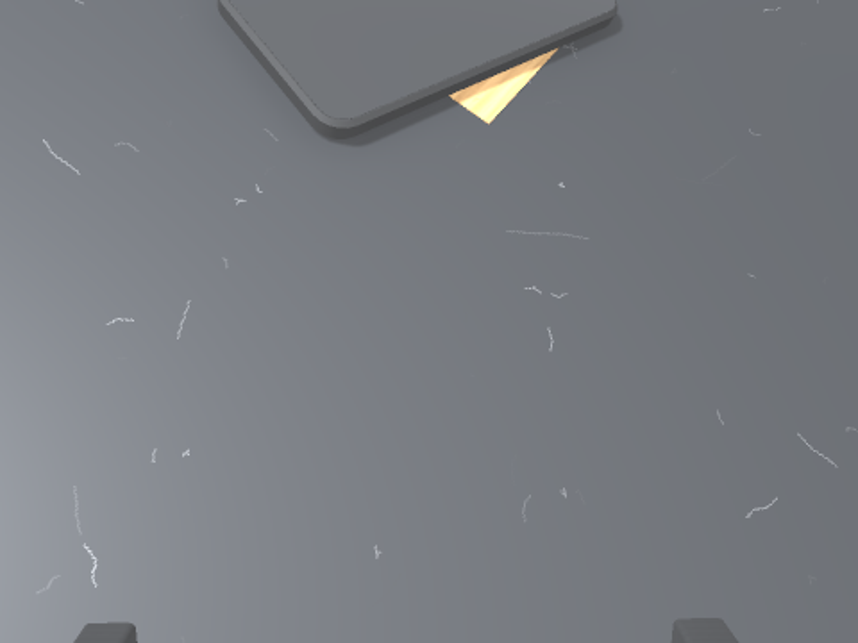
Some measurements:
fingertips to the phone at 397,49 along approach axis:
15.2 cm
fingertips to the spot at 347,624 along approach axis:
4.4 cm
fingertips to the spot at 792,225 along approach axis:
16.1 cm
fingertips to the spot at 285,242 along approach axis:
10.4 cm
